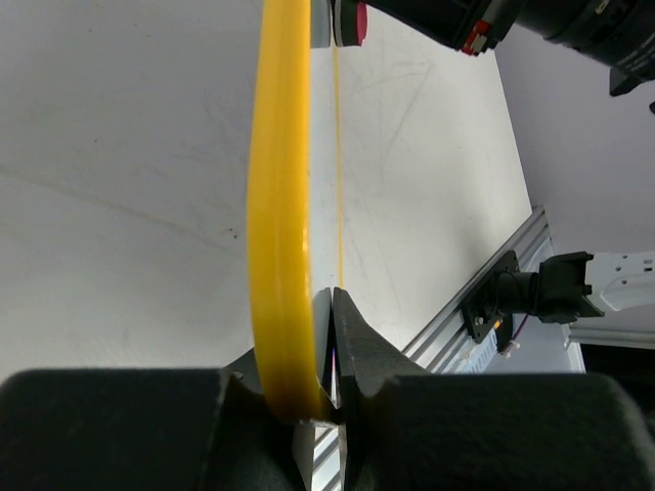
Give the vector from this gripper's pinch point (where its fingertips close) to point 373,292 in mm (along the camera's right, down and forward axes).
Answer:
(49, 27, 293)

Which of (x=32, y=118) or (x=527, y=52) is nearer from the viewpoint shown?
(x=32, y=118)

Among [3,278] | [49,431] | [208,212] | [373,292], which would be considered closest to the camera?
[49,431]

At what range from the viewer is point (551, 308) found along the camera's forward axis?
1.771ft

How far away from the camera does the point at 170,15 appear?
298 millimetres

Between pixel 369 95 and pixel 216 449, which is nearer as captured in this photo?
pixel 216 449

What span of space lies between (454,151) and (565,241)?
0.410 m

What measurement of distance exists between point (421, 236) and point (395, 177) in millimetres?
85

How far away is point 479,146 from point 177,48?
499mm

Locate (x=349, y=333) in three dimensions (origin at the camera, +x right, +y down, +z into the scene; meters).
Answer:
(0.005, 0.020, 0.100)

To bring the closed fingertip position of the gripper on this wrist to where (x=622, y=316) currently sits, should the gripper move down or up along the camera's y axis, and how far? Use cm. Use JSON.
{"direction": "down", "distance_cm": 11.6}

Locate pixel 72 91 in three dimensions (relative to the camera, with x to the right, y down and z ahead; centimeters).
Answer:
(-16.3, -10.1, 25.1)

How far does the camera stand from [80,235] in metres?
0.250

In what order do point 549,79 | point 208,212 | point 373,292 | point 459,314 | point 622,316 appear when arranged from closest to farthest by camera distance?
point 208,212 < point 373,292 < point 459,314 < point 549,79 < point 622,316

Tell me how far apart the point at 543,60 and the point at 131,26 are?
71.7cm

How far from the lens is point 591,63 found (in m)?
0.682

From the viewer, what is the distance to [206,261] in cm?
30.8

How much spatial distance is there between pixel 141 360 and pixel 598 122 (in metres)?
0.810

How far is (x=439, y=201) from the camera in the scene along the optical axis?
0.552 metres

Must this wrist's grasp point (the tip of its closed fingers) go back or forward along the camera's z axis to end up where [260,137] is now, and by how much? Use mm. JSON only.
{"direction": "back", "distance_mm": 91}

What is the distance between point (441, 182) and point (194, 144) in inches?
14.25

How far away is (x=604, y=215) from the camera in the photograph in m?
0.764

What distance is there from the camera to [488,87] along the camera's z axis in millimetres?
686

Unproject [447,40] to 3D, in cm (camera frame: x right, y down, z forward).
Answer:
(7.5, -13.5, 25.4)

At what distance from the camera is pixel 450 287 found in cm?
55.9

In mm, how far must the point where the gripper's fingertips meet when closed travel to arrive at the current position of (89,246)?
184

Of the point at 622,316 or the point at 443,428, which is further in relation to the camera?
the point at 622,316
